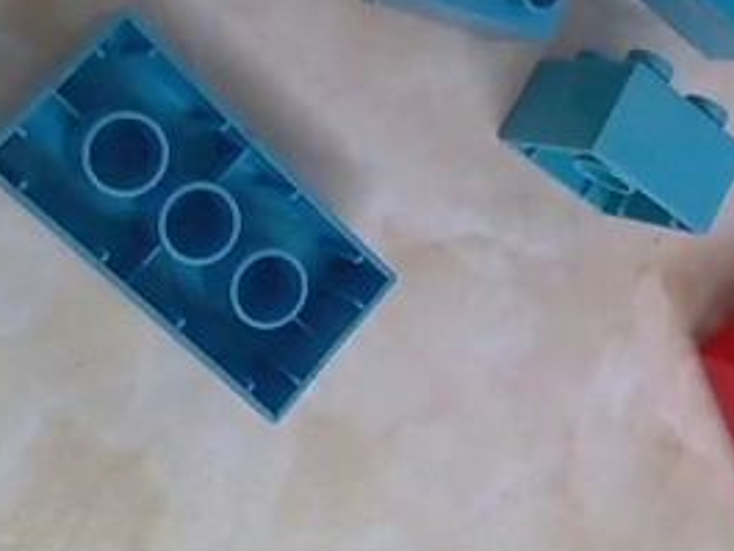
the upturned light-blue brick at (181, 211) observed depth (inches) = 6.8
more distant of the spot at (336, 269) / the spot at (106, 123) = spot at (336, 269)
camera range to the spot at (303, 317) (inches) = 7.4
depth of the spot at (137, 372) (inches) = 7.7
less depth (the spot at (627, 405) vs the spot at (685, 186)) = spot at (685, 186)
